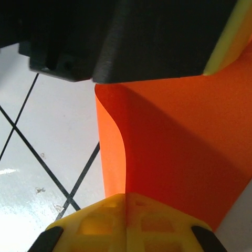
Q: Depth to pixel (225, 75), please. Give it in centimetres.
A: I'd say 9.8cm.
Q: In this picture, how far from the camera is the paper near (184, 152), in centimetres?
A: Around 10.3cm.
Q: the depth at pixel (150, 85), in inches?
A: 4.7in.
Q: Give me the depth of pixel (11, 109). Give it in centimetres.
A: Roughly 20.3cm.
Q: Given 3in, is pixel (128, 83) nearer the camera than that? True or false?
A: false
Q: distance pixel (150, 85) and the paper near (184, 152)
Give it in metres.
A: It comes to 0.042m.
